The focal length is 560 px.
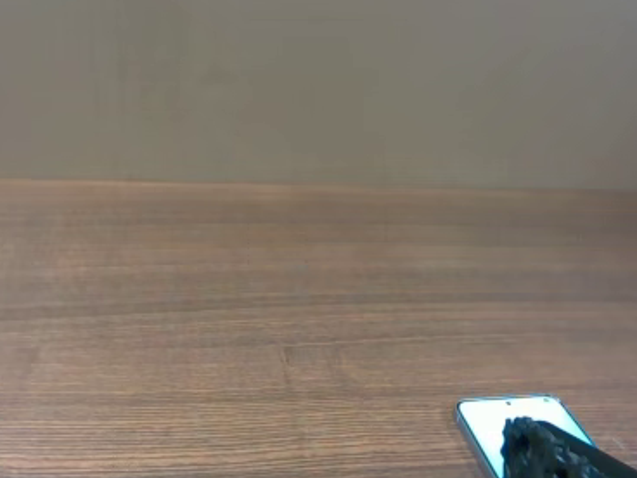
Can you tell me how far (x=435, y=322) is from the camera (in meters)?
0.443

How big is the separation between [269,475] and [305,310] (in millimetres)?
155

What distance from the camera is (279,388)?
356mm

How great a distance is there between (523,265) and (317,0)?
0.323 m

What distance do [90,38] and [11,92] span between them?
0.328 ft

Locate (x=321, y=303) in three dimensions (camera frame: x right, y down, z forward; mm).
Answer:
(1, 51, 447)

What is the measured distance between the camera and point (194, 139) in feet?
1.971

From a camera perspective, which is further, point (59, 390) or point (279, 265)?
point (279, 265)

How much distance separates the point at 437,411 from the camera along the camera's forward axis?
1.179 ft

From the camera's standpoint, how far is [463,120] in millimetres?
660

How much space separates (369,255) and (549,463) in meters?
0.435

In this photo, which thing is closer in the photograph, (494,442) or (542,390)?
(494,442)

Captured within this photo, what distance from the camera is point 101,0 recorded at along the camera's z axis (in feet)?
1.691

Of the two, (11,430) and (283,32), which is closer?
(11,430)

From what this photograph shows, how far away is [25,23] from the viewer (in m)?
0.509

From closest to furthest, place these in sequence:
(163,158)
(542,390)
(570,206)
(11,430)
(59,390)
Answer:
(11,430)
(59,390)
(542,390)
(163,158)
(570,206)

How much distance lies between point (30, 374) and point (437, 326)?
0.291 metres

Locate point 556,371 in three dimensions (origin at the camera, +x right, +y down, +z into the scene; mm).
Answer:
(164, 93, 410)

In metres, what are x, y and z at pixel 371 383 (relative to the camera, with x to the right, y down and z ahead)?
(0.034, 0.095, 0.373)

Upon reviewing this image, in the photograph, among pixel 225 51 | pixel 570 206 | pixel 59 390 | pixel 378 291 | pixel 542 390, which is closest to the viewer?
pixel 59 390

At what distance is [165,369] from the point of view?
0.356m

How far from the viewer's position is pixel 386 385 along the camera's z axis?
1.226ft

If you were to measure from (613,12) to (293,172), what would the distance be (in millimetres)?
379
